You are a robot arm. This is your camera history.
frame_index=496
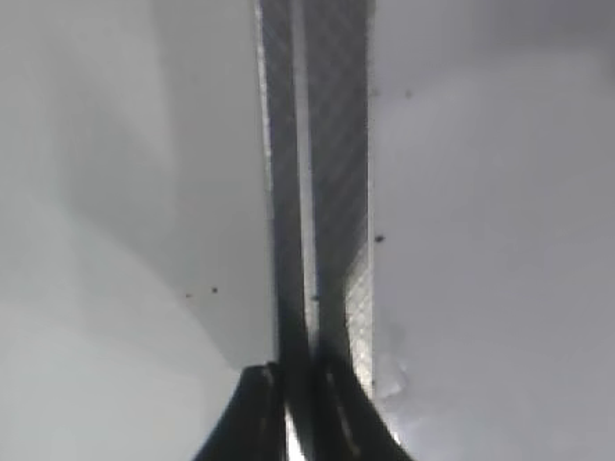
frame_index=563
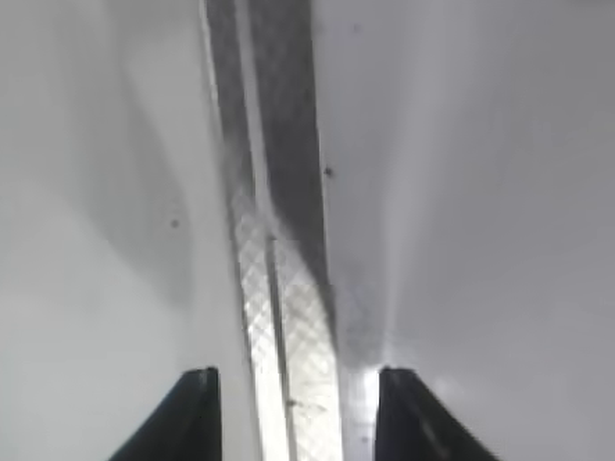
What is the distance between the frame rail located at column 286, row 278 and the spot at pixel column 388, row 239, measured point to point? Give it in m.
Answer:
About 0.021 m
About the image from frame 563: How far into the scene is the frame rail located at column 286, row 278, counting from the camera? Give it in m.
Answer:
About 0.134 m
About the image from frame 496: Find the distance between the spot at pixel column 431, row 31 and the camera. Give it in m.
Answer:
About 0.110 m
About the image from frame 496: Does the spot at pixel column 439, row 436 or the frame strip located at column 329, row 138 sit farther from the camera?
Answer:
The spot at pixel column 439, row 436
